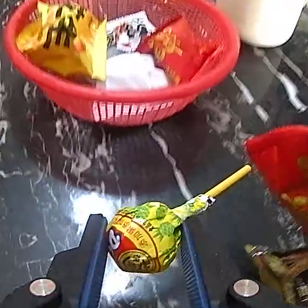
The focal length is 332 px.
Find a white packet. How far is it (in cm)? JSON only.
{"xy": [136, 77], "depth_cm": 24.3}
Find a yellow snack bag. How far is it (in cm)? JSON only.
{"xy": [62, 40], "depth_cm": 22.5}
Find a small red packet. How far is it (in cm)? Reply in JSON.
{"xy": [174, 44], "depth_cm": 24.4}
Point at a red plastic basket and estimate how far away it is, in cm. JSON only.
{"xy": [88, 104], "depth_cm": 20.5}
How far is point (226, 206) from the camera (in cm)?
21.4
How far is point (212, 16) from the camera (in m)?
0.268
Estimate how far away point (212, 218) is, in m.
0.207
